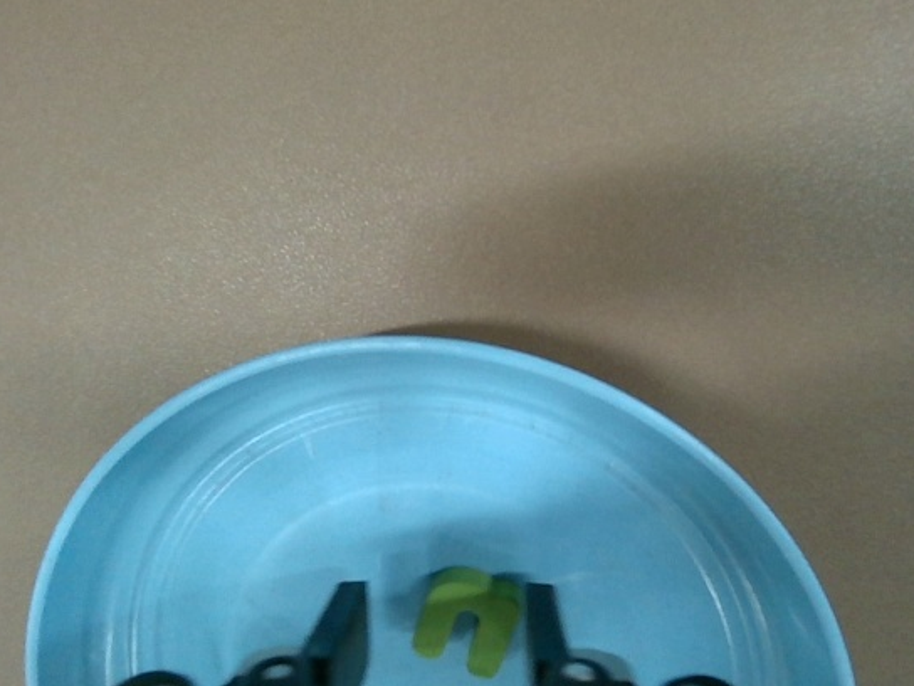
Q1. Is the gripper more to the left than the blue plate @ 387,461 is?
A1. nope

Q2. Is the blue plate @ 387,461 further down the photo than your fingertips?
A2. nope

